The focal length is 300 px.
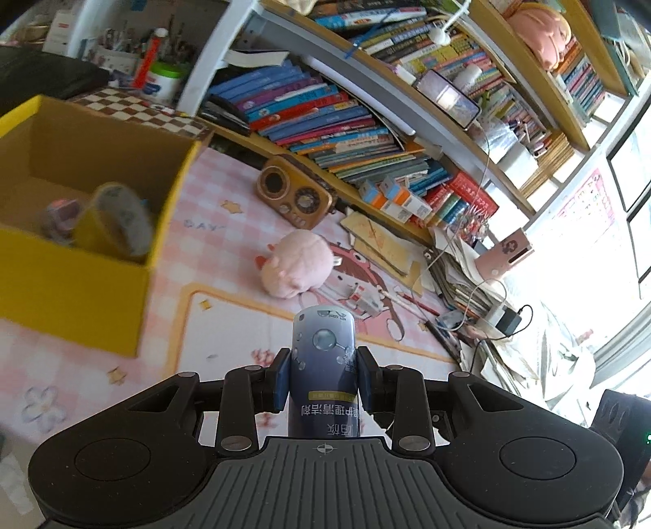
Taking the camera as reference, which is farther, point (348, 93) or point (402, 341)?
point (348, 93)

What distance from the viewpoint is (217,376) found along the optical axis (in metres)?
0.27

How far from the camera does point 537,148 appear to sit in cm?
60.9

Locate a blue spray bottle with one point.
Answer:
(325, 366)

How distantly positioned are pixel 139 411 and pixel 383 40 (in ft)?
2.40

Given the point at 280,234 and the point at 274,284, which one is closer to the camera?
the point at 274,284

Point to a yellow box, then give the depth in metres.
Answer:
[81,293], 0.154 metres

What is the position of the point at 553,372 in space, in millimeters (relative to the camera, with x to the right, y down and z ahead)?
(1502, 605, 1532)

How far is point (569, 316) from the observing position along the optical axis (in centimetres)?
160.1

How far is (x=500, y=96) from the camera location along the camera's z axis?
56.1 cm

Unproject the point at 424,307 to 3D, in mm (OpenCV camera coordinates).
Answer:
(205, 55, 613)

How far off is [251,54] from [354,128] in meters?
0.30

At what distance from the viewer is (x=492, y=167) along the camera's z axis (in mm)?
645

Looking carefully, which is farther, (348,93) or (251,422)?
(348,93)

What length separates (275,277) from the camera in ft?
1.14

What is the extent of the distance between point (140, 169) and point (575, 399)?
2.97 metres

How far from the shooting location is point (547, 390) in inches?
62.51

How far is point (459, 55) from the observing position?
51.6cm

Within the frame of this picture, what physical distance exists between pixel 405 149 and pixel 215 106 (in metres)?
0.47
